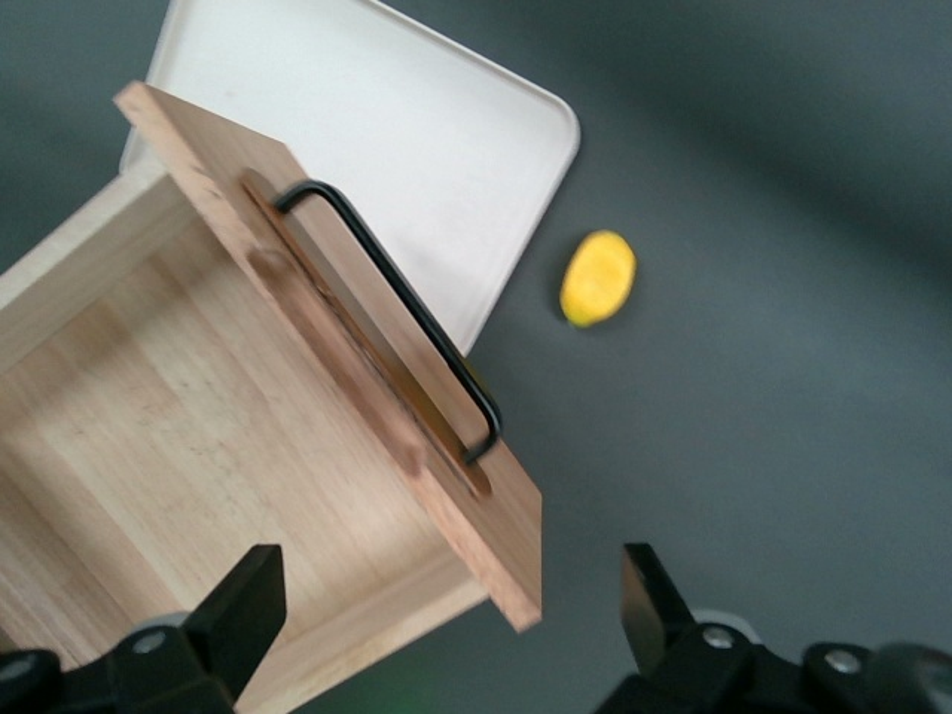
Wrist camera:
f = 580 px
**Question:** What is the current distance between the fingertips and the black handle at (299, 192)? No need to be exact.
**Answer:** 6in

